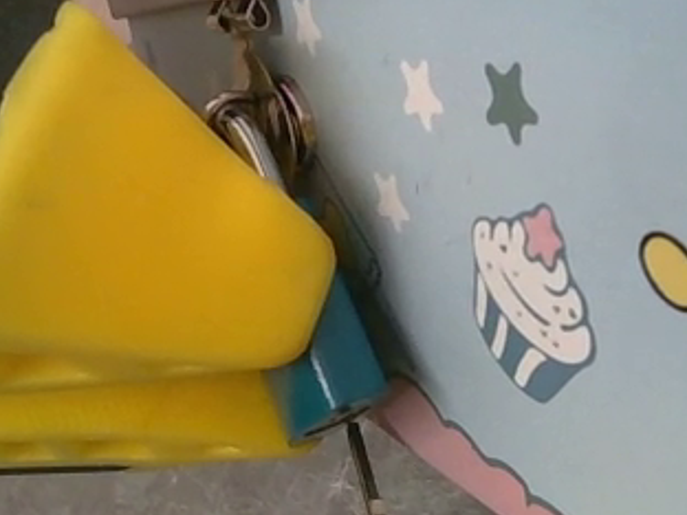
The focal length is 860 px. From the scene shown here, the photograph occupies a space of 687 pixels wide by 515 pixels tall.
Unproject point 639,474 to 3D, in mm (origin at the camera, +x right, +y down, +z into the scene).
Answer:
(24, 18, 69)

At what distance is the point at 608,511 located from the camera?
0.074 m

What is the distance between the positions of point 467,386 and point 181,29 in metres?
0.071

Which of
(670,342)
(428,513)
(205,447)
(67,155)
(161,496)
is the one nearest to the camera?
(670,342)

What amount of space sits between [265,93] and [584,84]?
2.08 inches

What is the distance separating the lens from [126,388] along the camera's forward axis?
10.5 cm

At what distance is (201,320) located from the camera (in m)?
0.087

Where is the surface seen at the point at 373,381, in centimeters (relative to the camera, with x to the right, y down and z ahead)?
(0.3, 1.4, 9.5)

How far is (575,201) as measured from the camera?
2.60 inches

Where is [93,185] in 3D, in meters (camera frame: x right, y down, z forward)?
(-0.023, -0.007, 0.083)

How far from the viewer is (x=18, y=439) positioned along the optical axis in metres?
0.110

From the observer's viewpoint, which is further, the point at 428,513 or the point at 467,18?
the point at 428,513

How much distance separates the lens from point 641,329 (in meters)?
0.064

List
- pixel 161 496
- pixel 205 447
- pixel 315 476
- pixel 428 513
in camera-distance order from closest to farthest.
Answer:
pixel 205 447 → pixel 428 513 → pixel 315 476 → pixel 161 496

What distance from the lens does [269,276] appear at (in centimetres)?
9.0

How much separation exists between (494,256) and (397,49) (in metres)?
0.022

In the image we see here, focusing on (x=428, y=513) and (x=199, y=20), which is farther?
(x=428, y=513)

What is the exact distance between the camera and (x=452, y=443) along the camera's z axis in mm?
97

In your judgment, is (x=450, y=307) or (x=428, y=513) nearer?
(x=450, y=307)

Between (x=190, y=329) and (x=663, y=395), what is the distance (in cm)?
4.5

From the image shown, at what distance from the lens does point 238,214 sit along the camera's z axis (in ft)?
0.291

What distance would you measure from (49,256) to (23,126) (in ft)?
0.040
